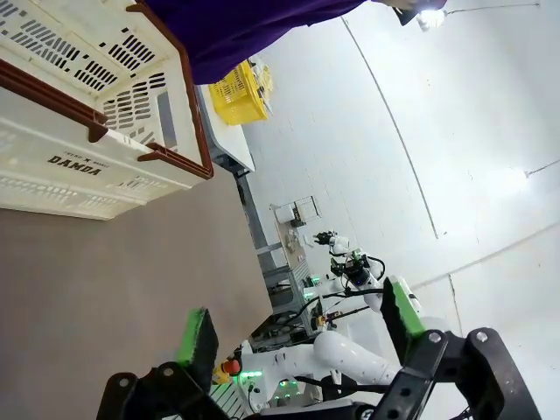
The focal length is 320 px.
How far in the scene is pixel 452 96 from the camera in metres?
3.806

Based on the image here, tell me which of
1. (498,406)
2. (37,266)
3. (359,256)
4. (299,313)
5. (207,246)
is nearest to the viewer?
(498,406)

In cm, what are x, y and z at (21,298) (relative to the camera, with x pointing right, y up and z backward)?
(-30.6, -8.6, -26.7)

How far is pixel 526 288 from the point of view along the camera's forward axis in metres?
3.579

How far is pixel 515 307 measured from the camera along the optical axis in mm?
3629

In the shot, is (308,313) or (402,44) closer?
(308,313)

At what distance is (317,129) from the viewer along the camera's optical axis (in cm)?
441.5

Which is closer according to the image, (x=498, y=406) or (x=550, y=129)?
(x=498, y=406)

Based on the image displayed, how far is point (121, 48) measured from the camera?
41.0cm

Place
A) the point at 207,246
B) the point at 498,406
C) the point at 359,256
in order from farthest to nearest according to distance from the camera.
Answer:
the point at 359,256
the point at 207,246
the point at 498,406

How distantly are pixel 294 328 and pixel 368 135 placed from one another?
2.800 metres

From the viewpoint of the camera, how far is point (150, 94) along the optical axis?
481 millimetres

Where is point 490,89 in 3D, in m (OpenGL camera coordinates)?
(2.955, 1.951, -3.615)

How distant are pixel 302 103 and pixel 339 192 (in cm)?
144.8

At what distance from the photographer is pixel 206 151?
45.3 centimetres

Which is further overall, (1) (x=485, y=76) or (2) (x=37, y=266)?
(1) (x=485, y=76)

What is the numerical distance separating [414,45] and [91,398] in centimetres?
509.1

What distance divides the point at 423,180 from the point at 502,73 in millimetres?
2177

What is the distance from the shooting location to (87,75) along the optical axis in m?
0.436

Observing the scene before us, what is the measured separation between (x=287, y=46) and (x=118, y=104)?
15.710ft

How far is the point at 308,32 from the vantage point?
4.386m

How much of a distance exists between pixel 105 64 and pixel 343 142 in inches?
163.07

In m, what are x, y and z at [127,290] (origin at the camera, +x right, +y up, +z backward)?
(-0.264, -0.110, -0.473)
